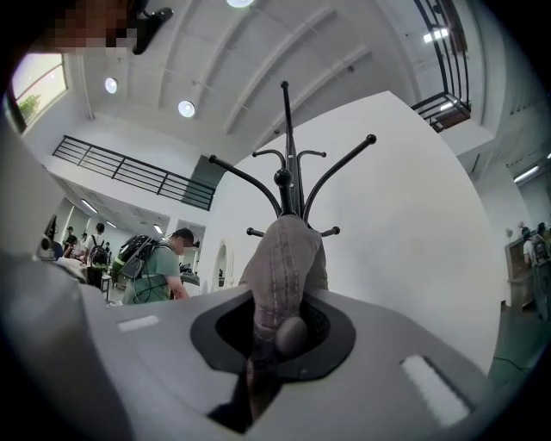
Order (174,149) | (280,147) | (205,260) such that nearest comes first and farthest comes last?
(280,147) → (205,260) → (174,149)

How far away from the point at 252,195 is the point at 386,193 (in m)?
1.094

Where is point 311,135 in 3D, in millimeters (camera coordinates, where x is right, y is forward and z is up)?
(225, 743, 537)

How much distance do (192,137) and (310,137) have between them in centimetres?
564.8

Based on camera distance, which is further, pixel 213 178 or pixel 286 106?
pixel 213 178

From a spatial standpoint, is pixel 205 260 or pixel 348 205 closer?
pixel 348 205

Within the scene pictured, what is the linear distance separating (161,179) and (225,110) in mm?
3193

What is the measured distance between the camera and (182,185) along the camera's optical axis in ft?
11.421

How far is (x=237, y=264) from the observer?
1097mm

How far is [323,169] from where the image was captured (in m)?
0.585

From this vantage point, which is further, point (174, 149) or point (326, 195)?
point (174, 149)

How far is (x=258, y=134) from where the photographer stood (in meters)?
4.654

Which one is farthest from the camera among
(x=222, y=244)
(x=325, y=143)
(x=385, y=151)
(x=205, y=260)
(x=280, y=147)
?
(x=205, y=260)

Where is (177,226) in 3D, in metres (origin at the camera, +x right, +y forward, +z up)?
(-2.713, 3.070, -0.206)

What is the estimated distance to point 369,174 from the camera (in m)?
0.395

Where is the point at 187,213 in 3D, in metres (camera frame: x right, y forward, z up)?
(-2.521, 3.251, 0.154)

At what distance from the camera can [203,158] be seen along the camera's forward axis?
4316 mm

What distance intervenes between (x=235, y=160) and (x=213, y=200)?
7.935 feet

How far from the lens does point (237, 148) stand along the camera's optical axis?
521.0 centimetres

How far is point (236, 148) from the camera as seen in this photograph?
16.997 ft

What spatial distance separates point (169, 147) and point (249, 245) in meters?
5.204

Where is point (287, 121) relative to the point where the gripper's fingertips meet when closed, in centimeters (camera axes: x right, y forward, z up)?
(3.8, 19.8, 31.9)

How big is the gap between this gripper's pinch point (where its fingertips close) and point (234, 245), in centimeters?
125.3

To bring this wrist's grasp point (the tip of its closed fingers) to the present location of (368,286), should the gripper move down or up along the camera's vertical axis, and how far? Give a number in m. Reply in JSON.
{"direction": "down", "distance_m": 0.141}

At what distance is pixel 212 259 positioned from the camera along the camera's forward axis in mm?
1820

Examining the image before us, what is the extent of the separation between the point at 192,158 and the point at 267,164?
4425 mm

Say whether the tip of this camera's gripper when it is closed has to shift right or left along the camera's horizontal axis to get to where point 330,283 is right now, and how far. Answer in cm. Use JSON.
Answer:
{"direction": "right", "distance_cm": 19.0}
